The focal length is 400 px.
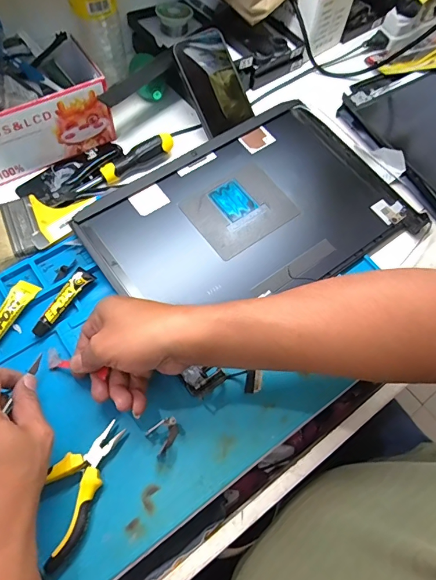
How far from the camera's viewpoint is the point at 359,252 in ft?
1.605

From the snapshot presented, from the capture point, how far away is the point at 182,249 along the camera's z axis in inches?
18.58

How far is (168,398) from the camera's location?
399mm

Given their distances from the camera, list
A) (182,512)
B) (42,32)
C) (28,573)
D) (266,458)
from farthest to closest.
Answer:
(42,32) > (266,458) > (182,512) > (28,573)

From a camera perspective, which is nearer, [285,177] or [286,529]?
[286,529]

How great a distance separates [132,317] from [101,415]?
0.395ft

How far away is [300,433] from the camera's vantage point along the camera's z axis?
0.486 metres

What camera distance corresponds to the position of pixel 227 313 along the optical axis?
320 millimetres

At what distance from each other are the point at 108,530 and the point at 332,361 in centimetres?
24.4

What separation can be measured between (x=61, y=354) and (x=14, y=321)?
6.1 centimetres

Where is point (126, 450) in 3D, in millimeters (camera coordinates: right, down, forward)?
(-87, 152, 374)

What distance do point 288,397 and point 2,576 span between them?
0.272 metres

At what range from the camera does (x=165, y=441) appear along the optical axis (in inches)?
14.94

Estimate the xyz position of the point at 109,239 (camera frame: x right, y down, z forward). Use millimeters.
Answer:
(-125, -58, 462)

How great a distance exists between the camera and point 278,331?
311 mm

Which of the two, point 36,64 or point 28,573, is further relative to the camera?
point 36,64

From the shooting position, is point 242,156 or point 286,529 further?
point 242,156

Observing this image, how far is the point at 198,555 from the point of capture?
35.7cm

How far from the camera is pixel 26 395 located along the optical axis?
13.74 inches

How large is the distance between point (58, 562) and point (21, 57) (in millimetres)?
543

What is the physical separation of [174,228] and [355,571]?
14.43 inches

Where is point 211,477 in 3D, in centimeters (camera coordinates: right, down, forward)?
(-0.6, 17.4, 36.9)

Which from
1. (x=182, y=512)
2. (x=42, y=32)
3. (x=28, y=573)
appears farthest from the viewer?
(x=42, y=32)
